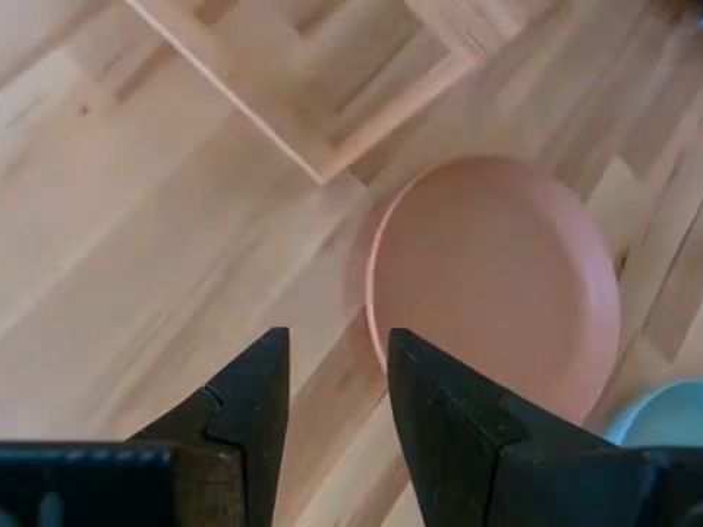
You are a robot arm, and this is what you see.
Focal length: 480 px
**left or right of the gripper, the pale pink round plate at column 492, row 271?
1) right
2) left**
1

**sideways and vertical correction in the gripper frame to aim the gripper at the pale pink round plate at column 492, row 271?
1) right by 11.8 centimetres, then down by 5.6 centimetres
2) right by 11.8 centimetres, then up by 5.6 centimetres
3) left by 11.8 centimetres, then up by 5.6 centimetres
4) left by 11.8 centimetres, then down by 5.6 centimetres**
1

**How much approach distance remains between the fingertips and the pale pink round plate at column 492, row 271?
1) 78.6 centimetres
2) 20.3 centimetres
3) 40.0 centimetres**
2

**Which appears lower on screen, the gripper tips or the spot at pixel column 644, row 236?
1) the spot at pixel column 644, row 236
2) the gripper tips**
2

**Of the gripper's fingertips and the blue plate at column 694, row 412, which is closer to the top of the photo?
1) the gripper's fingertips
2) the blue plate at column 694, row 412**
1

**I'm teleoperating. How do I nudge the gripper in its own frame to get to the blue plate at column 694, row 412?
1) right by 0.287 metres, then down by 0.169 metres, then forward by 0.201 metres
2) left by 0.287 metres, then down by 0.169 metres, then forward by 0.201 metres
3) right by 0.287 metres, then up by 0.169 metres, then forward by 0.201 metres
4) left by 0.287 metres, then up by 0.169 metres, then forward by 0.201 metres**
1

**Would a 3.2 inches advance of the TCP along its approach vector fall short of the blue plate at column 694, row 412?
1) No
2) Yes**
2

